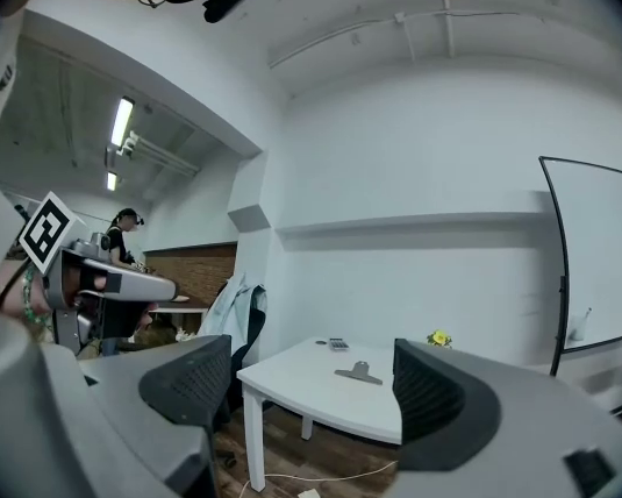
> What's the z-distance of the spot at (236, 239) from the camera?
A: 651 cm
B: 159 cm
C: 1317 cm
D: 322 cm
B
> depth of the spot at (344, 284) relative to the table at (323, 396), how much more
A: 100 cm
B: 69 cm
B
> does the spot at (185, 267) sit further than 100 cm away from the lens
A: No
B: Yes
B
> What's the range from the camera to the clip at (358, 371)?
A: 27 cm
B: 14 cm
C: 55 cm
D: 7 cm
C
